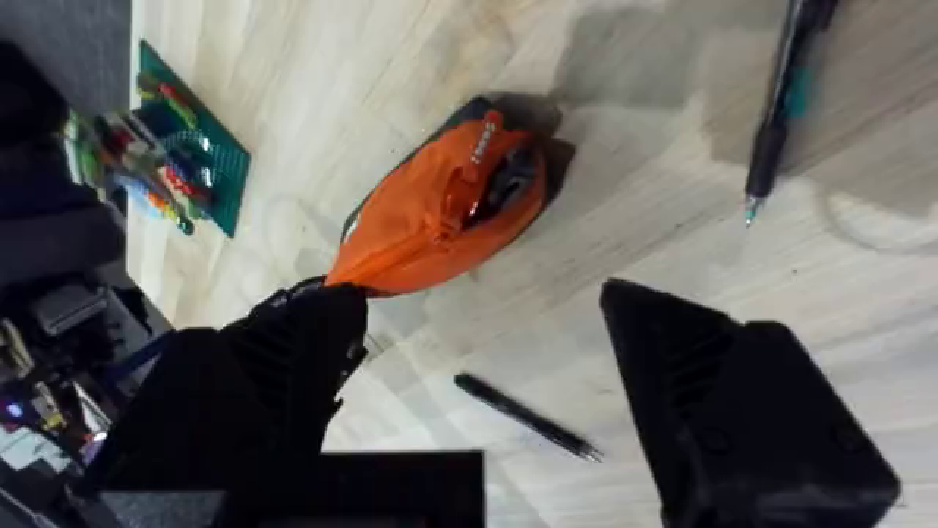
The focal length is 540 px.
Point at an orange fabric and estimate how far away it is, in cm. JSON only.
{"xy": [408, 248], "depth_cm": 29.0}
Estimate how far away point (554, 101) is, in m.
0.298
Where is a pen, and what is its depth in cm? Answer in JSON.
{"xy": [466, 382], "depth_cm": 49.2}
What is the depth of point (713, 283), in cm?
29.9
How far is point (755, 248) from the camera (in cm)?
27.4
